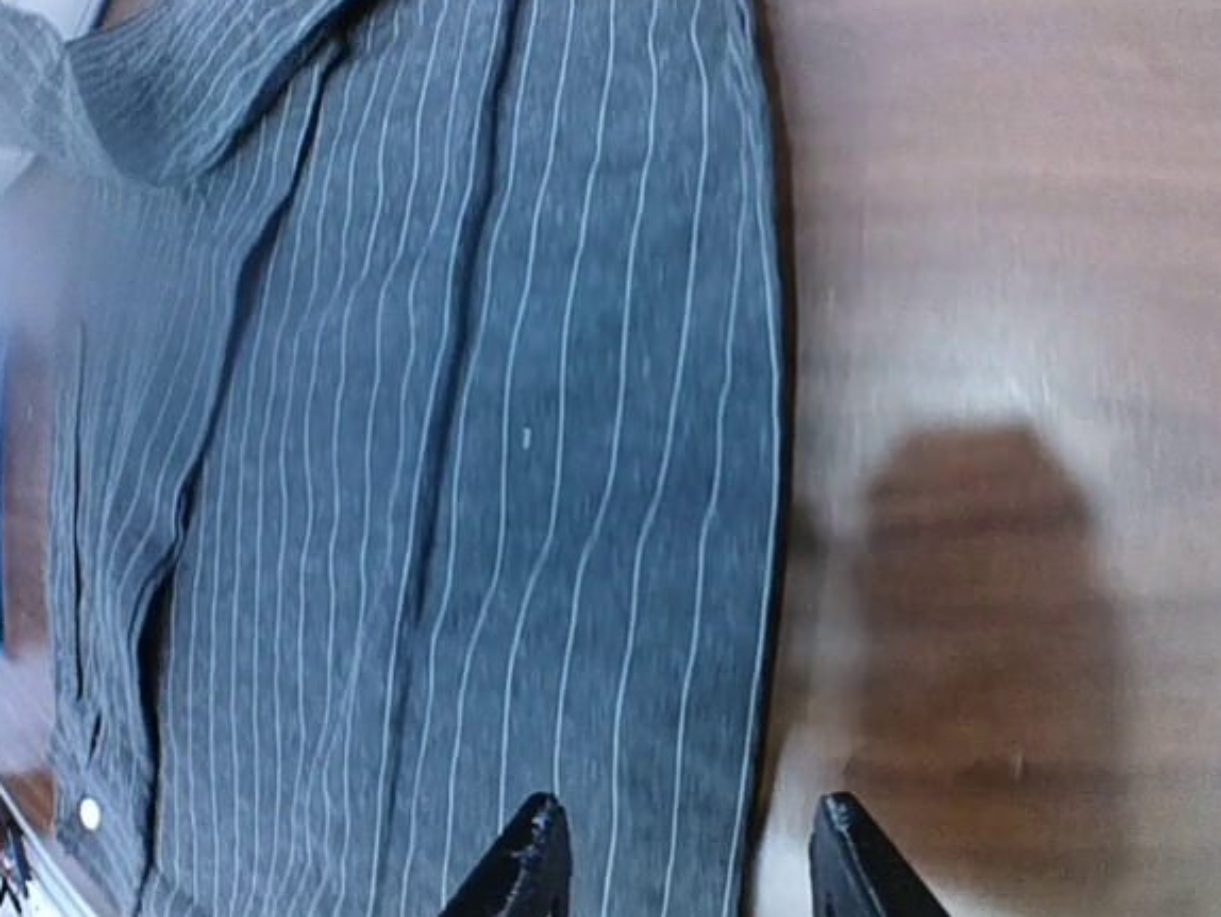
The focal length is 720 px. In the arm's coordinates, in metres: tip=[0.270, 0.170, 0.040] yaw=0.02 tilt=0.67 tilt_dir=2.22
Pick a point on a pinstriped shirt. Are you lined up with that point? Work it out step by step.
Pinstriped shirt: at (420, 424)
Going straight down, the gripper lands at: (761, 769)
Error right in the image ≈ -0.075 m
Error up in the image ≈ 0.067 m
Image right, in the arm's axes = (cos(yaw), sin(yaw)) = (cos(0.02), sin(0.02)) = (1.000, 0.020)
Image up, in the arm's axes = (-sin(yaw), cos(yaw)) = (-0.020, 1.000)
Move = error right · image right + error up · image up = -0.075 · (1.000, 0.020) + 0.067 · (-0.020, 1.000) = (-0.076, 0.066) m
Goal = tip + move = (0.270, 0.170) + (-0.076, 0.066) = (0.194, 0.236) m
Length of the move = √((-0.076)² + 0.066²) = 0.101 m
Lined up (within 0.02 m)? 0.101 ≥ 0.02, so no
